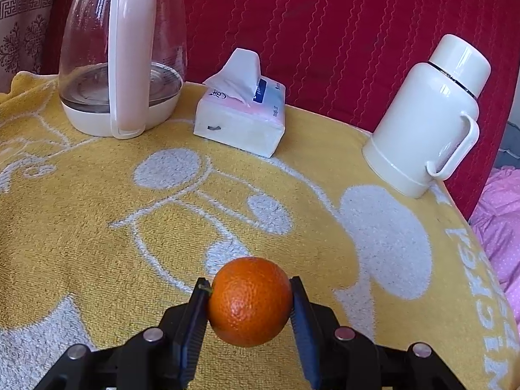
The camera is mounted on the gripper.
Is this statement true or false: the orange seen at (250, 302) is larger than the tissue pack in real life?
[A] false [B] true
[A]
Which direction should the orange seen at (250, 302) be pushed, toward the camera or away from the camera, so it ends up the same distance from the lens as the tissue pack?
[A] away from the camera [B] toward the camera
[A]
